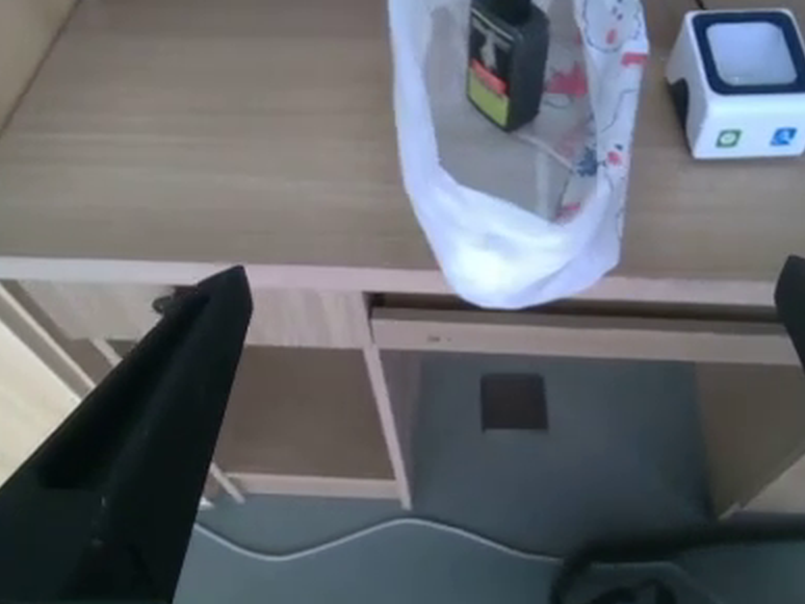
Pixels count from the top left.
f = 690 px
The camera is 406 mm above the table.
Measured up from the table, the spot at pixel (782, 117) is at 43 mm.
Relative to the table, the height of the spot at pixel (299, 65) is 0 mm.
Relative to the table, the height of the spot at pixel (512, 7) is 106 mm.
